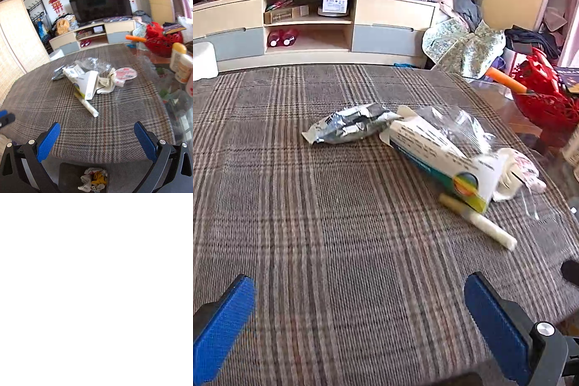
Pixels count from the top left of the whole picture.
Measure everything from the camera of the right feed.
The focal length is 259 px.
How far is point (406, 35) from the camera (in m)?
1.280
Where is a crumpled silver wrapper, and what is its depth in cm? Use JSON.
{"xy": [351, 126], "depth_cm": 30.7}
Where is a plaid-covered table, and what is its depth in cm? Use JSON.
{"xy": [202, 185], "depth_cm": 25.6}
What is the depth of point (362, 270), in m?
0.220
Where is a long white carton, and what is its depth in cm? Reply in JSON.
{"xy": [440, 159], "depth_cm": 25.6}
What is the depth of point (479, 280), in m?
0.097
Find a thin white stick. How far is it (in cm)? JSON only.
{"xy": [476, 223], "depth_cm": 25.7}
